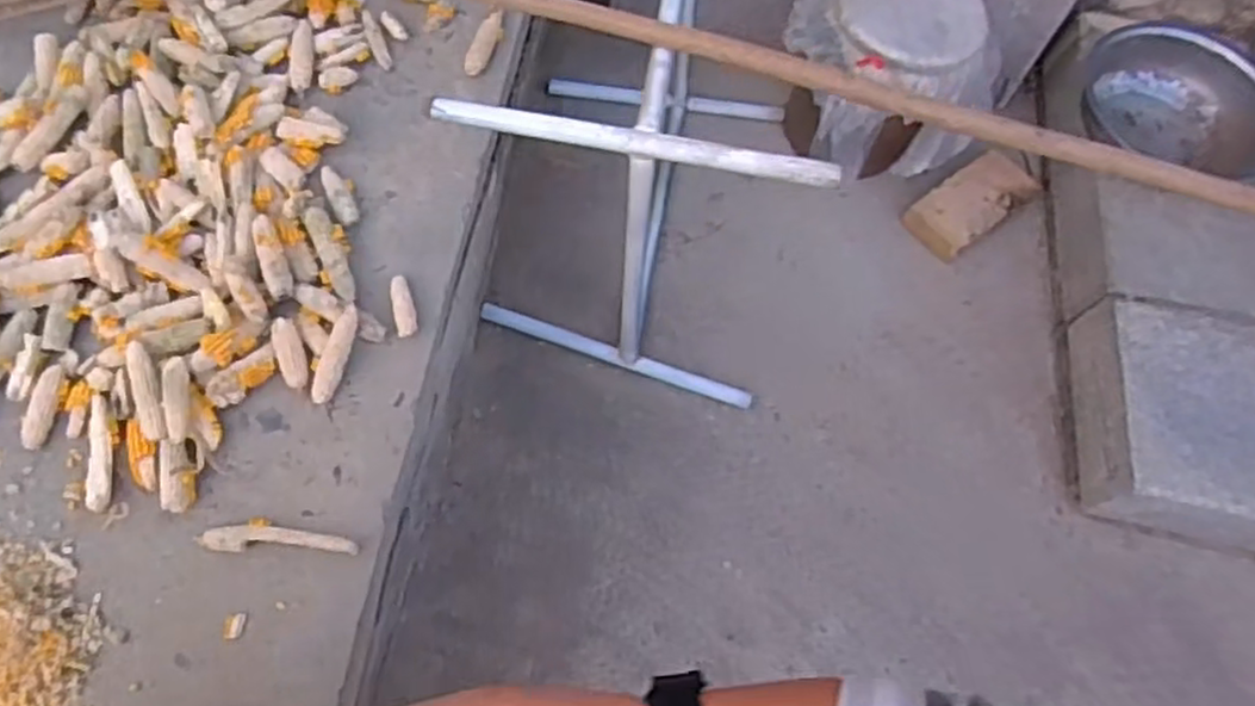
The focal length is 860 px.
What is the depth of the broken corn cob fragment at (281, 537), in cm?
94.5
